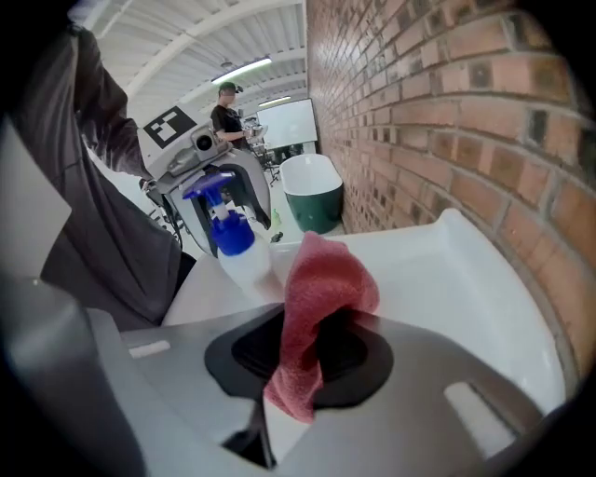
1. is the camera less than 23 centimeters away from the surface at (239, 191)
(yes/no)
yes
